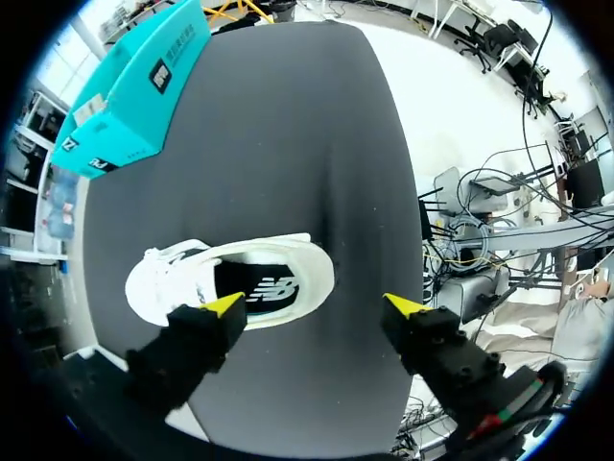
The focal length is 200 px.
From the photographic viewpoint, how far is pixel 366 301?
0.247 metres

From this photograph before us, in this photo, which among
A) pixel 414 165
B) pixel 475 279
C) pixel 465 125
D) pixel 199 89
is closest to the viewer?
pixel 199 89

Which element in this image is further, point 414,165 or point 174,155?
point 414,165

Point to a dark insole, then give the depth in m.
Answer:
(260,288), 0.200 m

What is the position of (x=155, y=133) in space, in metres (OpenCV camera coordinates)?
(-0.259, -0.155, 0.235)

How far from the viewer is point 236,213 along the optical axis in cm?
25.4

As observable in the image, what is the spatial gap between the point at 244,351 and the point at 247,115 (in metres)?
0.352

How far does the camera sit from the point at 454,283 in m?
0.739

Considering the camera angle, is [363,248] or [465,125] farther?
[465,125]

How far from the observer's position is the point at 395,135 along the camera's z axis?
10.96 inches

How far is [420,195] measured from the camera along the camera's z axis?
96.9cm

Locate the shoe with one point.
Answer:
(172,286)

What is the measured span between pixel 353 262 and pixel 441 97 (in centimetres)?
179.5

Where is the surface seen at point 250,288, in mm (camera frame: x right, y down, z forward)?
(-64, 66, 200)

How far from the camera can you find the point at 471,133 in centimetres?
114.9

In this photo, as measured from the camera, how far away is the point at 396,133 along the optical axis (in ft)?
0.916

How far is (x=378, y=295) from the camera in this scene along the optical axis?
0.249 m

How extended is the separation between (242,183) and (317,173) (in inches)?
4.03

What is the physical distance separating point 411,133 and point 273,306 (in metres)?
1.341
